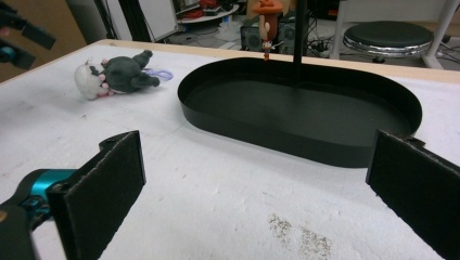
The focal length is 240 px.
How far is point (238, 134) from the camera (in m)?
0.272
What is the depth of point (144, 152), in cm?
28.1
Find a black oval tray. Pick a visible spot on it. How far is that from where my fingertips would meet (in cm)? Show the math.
Where the fingertips would meet: at (248, 143), depth ~ 11.2 cm
Black oval tray: at (311, 115), depth ~ 29.5 cm
Forward = object depth - fingertip depth = 29.5 - 11.2 = 18.3 cm
Right of the fingertips ~ 9.4 cm
Down from the fingertips ~ -2.4 cm
Distance = sqrt(forward**2 + right**2 + down**2) = sqrt(18.3**2 + 9.4**2 + (-2.4)**2) = 20.7 cm
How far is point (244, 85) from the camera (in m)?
0.373
